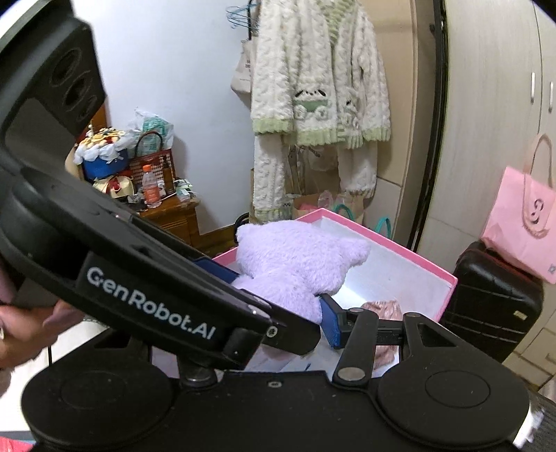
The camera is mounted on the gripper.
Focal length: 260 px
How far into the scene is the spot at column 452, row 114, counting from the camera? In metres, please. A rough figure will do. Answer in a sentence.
From where the picture was taken, the spot at column 452, row 114 is about 0.64 metres away.
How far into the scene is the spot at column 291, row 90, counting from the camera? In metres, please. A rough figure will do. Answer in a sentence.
From where the picture was taken, the spot at column 291, row 90 is about 0.71 metres away.
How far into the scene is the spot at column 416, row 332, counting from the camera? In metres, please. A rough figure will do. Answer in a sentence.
From where the picture was taken, the spot at column 416, row 332 is about 0.08 metres away.
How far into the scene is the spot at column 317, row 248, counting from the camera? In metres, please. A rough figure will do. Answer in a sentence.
From where the picture was taken, the spot at column 317, row 248 is about 0.16 metres away.
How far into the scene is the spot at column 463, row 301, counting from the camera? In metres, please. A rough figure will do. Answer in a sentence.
From where the picture was taken, the spot at column 463, row 301 is about 0.65 metres away.
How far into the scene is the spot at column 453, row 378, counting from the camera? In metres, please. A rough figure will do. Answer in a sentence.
From where the picture was taken, the spot at column 453, row 378 is about 0.04 metres away.
